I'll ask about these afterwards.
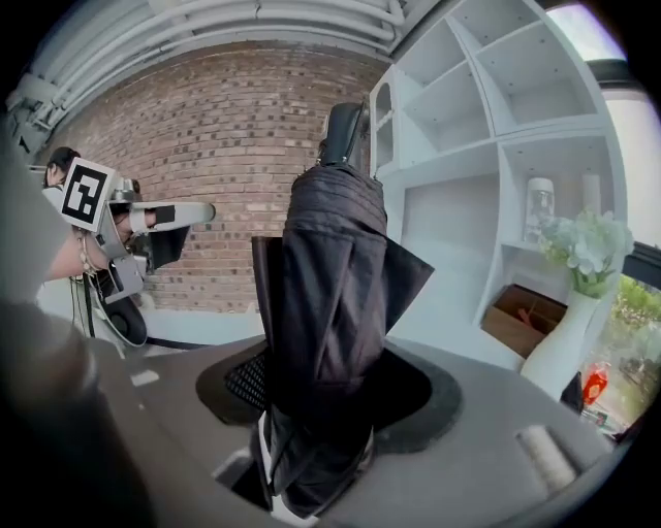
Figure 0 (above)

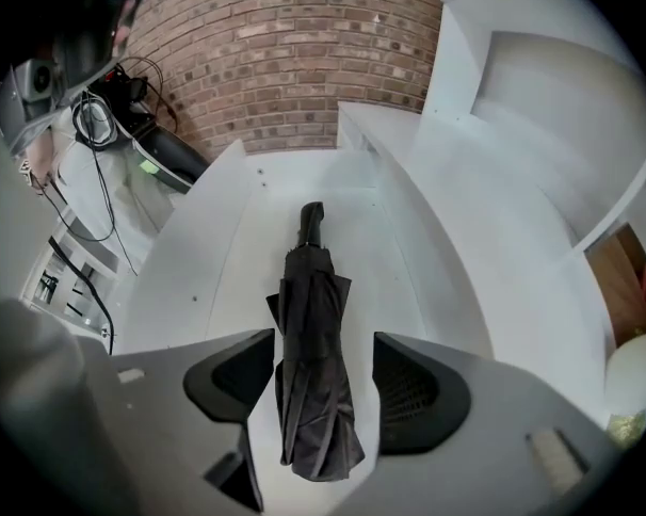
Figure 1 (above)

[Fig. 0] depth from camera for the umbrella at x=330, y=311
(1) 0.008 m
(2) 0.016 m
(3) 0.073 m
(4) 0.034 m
3
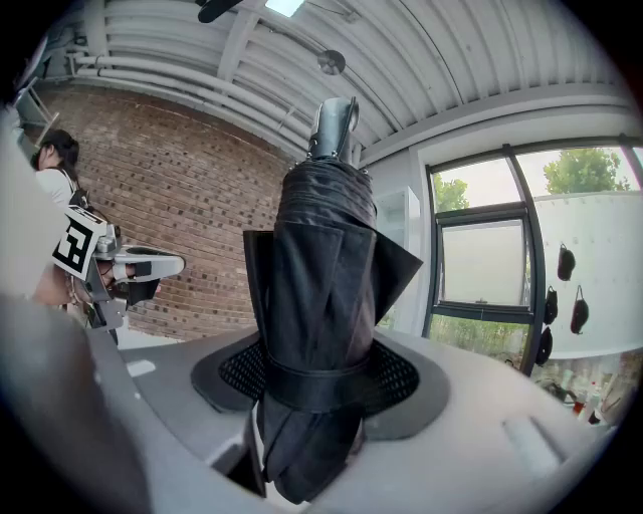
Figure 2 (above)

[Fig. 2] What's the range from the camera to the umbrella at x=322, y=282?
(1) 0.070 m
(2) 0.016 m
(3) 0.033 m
1
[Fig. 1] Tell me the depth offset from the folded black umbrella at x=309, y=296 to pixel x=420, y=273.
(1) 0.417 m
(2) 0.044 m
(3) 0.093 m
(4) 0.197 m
2
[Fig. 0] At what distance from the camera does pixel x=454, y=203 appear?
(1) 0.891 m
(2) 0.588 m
2
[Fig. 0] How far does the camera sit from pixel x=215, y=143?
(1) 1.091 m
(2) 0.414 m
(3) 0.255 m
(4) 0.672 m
4
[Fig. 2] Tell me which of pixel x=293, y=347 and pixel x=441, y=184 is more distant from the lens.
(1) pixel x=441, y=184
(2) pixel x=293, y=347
1
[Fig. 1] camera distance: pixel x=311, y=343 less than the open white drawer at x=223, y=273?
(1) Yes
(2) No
1
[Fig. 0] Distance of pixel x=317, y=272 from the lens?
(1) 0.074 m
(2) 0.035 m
1
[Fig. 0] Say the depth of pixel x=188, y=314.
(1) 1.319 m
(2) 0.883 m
2
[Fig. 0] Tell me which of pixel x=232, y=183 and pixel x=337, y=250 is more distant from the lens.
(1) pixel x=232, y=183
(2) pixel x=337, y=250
1
